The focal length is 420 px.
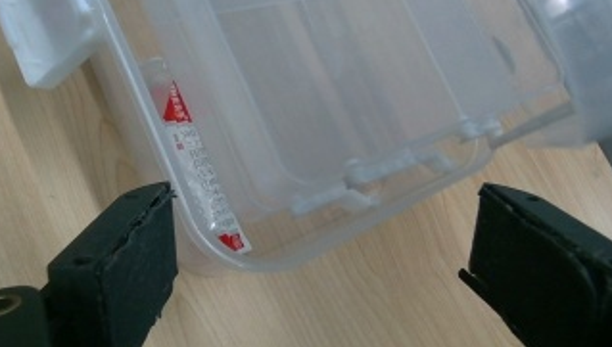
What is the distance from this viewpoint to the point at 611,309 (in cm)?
6.5

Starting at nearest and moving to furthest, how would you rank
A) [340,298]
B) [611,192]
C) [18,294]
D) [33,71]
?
[18,294] → [33,71] → [340,298] → [611,192]

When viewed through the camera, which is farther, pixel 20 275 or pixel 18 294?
pixel 20 275

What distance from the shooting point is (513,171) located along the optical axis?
1.302 ft

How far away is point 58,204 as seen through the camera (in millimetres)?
227

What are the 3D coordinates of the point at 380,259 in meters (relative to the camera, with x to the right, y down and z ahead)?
(0.054, 0.063, 0.308)

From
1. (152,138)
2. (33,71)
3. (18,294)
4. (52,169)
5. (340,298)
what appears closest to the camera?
(18,294)

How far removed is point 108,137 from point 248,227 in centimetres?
10.4

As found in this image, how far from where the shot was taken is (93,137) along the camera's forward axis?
0.25 m

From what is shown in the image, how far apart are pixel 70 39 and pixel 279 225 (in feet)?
0.54

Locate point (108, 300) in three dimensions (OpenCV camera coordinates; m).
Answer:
(-0.032, 0.020, 0.065)

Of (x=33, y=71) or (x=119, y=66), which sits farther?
(x=33, y=71)

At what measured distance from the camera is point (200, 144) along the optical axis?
0.840ft

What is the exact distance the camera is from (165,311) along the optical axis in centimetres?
23.4

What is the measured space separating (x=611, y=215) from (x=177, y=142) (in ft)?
1.42

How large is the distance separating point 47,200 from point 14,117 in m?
0.05

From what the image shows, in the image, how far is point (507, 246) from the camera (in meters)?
0.09

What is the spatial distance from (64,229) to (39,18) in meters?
0.11

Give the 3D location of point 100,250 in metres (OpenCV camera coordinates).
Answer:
(-0.034, 0.013, 0.067)

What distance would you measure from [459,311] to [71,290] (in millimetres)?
315

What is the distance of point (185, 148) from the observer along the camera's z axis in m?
0.25

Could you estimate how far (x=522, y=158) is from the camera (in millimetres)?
408

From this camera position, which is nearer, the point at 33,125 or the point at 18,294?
the point at 18,294
